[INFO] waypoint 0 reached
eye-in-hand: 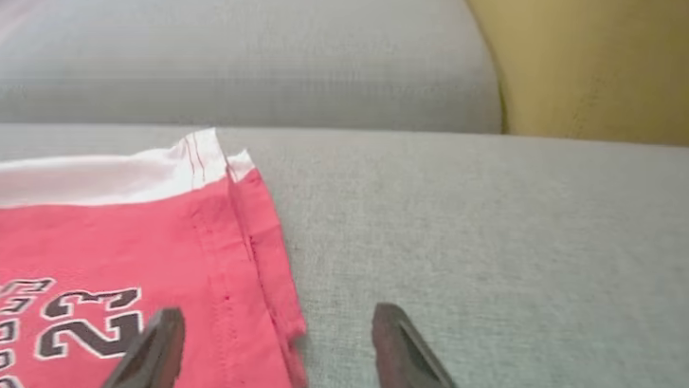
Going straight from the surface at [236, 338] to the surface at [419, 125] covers 36.7 cm.
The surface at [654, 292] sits 19.5 cm from the camera.
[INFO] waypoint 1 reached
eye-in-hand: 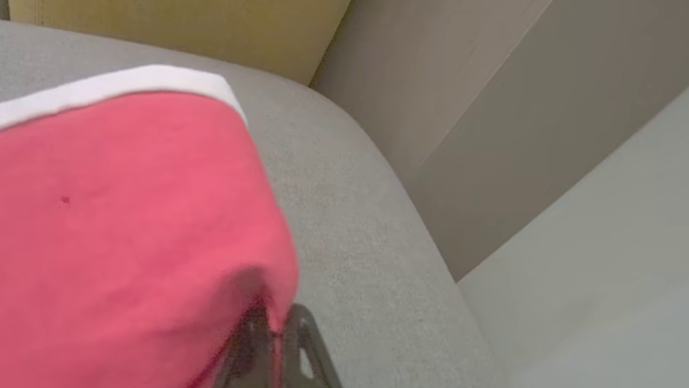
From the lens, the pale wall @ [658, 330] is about 51.1 cm away.
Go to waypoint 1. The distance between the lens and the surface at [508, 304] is 64.5 cm.
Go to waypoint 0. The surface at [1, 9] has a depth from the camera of 170.8 cm.
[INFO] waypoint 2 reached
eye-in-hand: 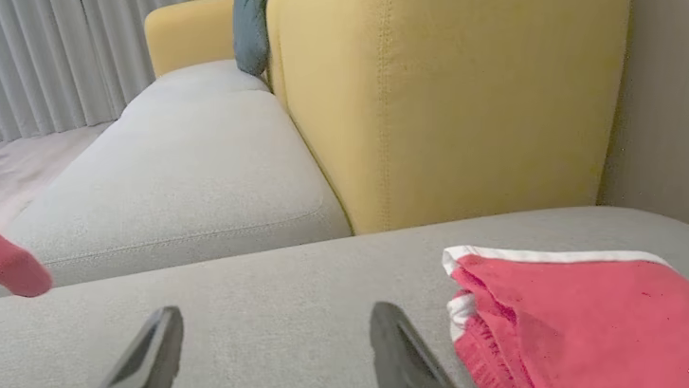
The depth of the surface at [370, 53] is 58.1 cm.
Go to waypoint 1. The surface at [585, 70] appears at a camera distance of 44.0 cm.
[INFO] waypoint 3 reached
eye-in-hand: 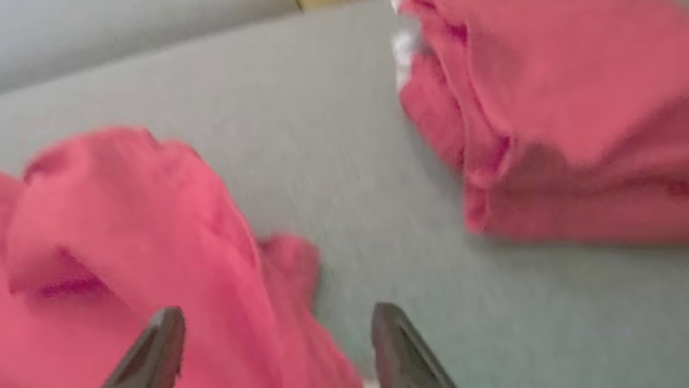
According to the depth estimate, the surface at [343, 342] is 17.2 cm from the camera.
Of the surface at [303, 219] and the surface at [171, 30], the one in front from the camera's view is the surface at [303, 219].
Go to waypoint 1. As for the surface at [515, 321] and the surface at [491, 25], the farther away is the surface at [515, 321].
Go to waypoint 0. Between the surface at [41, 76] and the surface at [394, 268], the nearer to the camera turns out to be the surface at [394, 268].
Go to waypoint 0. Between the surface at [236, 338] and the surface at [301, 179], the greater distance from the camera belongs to the surface at [301, 179].
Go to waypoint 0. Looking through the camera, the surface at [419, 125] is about 47.4 cm away.
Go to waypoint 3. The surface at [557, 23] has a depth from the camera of 24.6 cm.
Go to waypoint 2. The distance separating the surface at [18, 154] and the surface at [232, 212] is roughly 302.6 cm.
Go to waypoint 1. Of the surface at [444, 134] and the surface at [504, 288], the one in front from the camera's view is the surface at [444, 134].
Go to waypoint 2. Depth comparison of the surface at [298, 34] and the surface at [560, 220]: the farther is the surface at [298, 34].
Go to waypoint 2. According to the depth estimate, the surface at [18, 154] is 290.3 cm from the camera.
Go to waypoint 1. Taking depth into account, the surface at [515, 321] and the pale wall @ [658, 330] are 16.1 cm apart.
